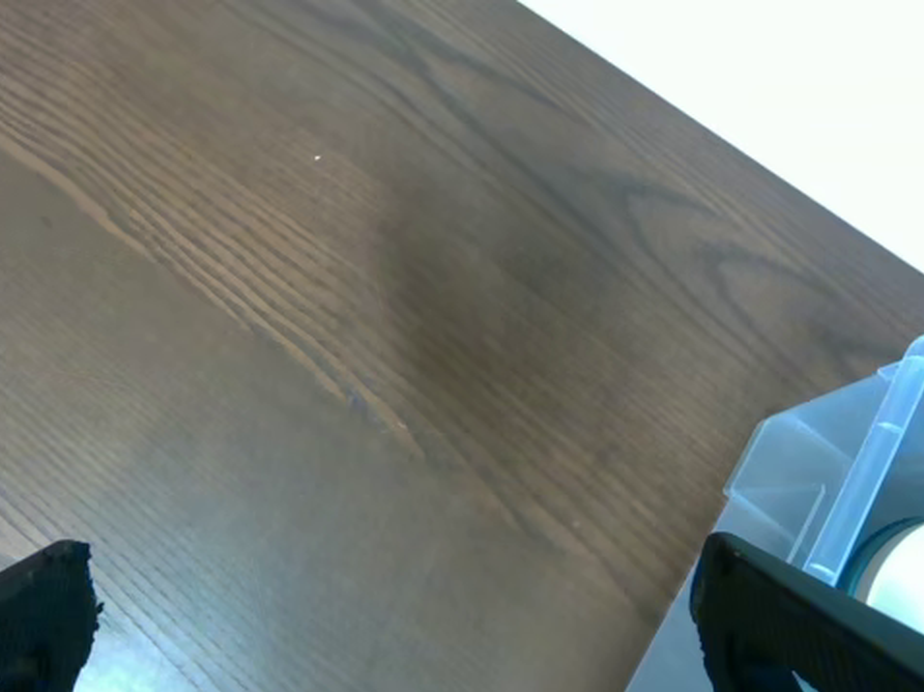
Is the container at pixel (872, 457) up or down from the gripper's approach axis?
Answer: down
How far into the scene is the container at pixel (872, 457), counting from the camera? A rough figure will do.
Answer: approximately 29 cm
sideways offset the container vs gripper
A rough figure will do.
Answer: 23 cm to the right
